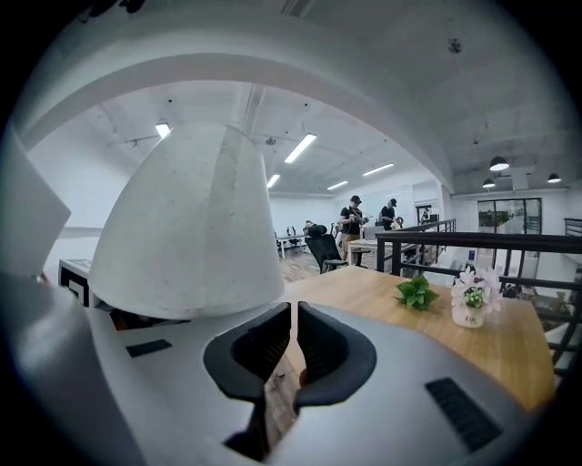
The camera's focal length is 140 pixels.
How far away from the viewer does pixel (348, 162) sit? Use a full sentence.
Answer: From the viewpoint of this photo, pixel (348, 162) is 516.1 cm away.
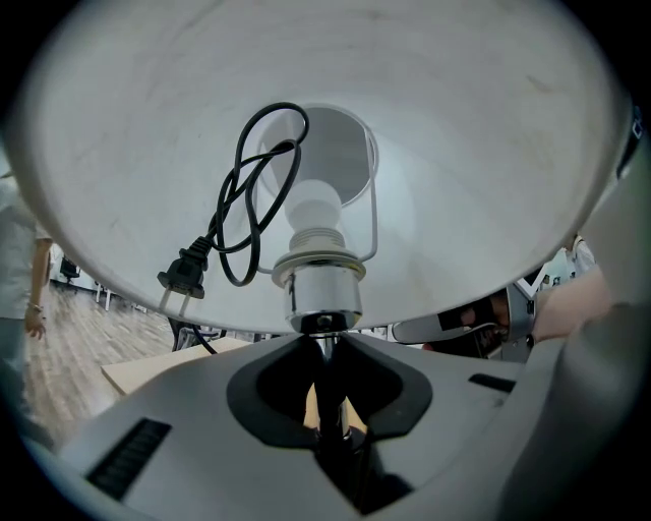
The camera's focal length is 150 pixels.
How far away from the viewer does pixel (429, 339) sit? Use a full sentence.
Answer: From the viewpoint of this photo, pixel (429, 339) is 12.9 cm away.
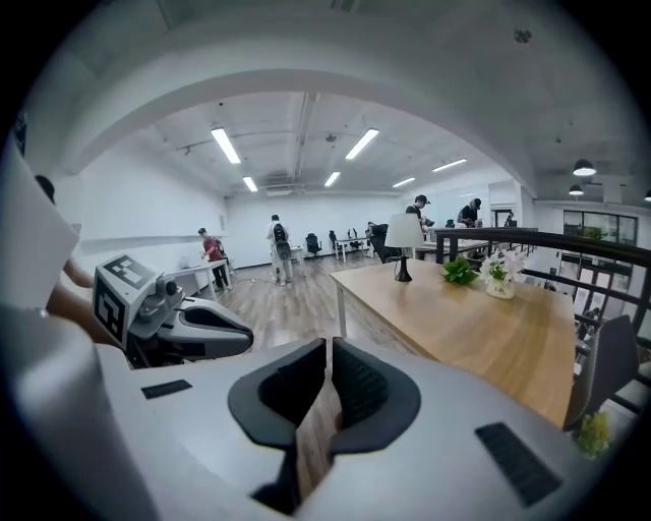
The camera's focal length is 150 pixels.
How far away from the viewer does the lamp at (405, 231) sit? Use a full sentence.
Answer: From the viewpoint of this photo, the lamp at (405, 231) is 72.6 cm away.
